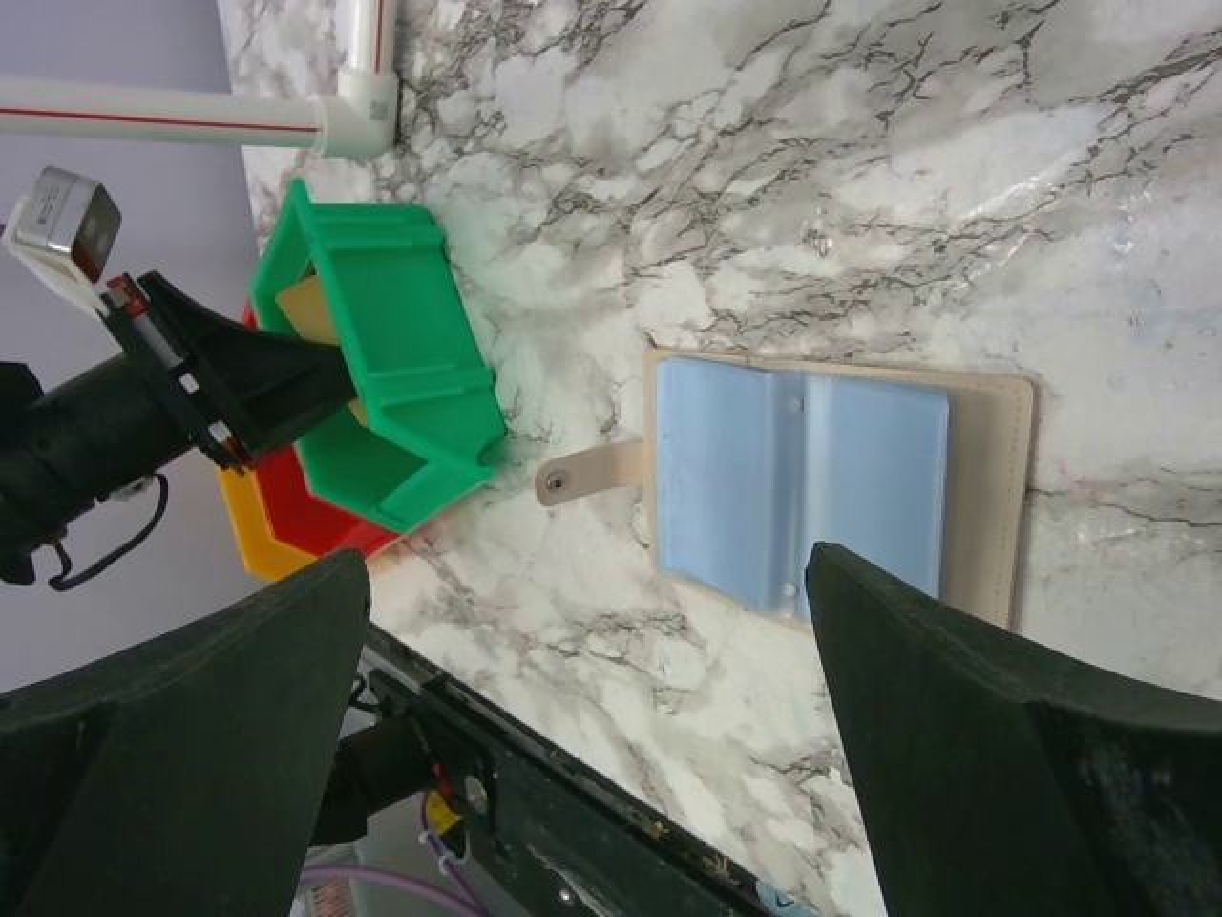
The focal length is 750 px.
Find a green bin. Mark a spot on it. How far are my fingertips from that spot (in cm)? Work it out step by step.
Where the fingertips would meet: pixel (585, 562), depth ≈ 14.9 cm
Green bin: pixel (422, 381), depth ≈ 38.9 cm
Ahead = object depth − fingertip depth = 38.9 − 14.9 = 24.0 cm
Right of the fingertips ≈ -9.4 cm
Down from the fingertips ≈ -6.2 cm
Straight-line distance = √(ahead² + right² + down²) = √(24.0² + (-9.4)² + (-6.2)²) = 26.5 cm
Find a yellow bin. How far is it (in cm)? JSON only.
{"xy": [270, 558], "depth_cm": 65.1}
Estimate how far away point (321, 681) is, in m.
0.12
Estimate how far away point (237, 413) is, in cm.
36.4
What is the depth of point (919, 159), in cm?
22.2
